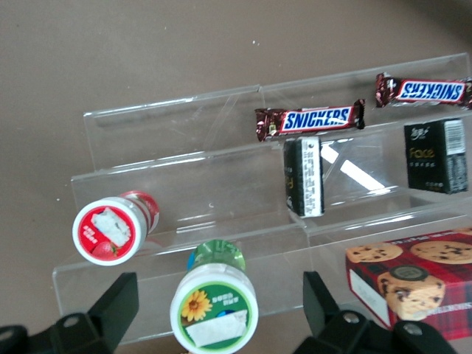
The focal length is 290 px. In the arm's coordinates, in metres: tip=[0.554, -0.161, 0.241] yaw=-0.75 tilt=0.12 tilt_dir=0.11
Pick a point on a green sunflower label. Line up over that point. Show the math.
Green sunflower label: at (214, 310)
Spot straight below the gripper: (220, 208)
Error right in the picture: about -0.005 m
Error up in the picture: about -0.029 m
Picture right, in the arm's axes = (cos(yaw), sin(yaw)) = (cos(-0.75), sin(-0.75)) = (0.732, -0.682)
Picture up, in the arm's axes = (-sin(yaw), cos(yaw)) = (0.682, 0.732)
Move = error right * picture right + error up * picture up = -0.005 * (0.732, -0.682) + (-0.029) * (0.682, 0.732) = (-0.023, -0.018) m
New position = tip + move = (0.554, -0.161) + (-0.023, -0.018) = (0.531, -0.179) m
Distance to move = sqrt((-0.023)^2 + (-0.018)^2) = 0.029 m
Lined up already (within 0.02 m)? 0.029 >= 0.02, so no
